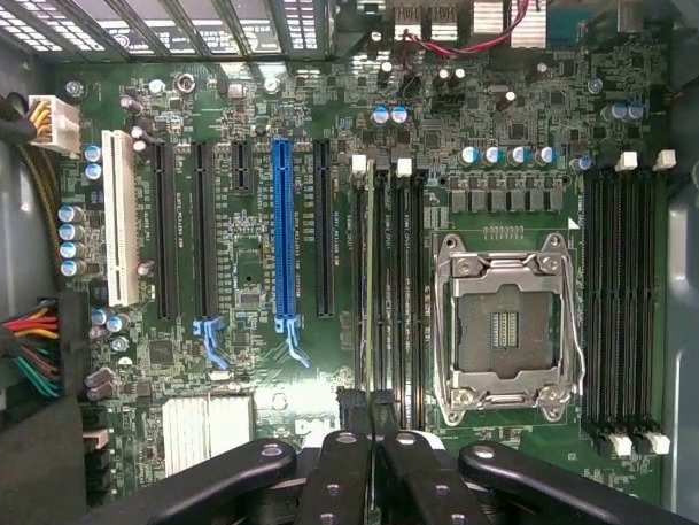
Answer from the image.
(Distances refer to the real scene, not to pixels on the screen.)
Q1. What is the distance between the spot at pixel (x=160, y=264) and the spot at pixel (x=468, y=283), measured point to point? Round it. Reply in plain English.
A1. About 0.16 metres.

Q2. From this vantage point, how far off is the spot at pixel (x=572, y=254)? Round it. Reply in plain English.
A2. I'd estimate 0.24 metres.

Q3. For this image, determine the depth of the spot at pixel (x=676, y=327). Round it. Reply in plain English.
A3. Approximately 0.24 metres.

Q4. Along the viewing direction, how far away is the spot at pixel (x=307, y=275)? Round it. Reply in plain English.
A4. Somewhere near 0.24 metres.

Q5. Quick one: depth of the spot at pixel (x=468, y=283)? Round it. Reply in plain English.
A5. Its depth is about 0.23 metres.

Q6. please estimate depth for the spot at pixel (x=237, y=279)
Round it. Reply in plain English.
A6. Maybe 0.24 metres.

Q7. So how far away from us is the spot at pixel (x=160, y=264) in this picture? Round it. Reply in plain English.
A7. About 0.23 metres from the camera.

